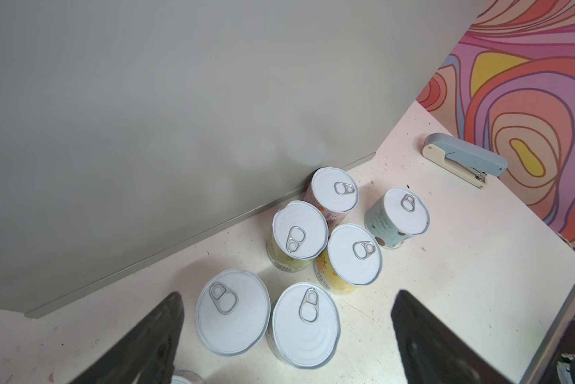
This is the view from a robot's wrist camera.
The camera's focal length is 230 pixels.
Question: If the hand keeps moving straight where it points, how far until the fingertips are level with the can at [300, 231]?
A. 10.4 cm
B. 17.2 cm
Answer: B. 17.2 cm

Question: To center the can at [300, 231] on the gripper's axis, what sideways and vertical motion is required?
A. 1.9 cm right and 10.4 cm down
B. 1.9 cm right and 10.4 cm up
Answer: A. 1.9 cm right and 10.4 cm down

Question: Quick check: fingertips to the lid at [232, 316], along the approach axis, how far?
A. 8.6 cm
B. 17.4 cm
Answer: A. 8.6 cm

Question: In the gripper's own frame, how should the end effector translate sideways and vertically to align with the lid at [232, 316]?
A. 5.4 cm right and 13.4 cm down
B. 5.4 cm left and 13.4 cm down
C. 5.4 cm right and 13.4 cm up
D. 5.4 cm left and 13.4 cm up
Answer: B. 5.4 cm left and 13.4 cm down

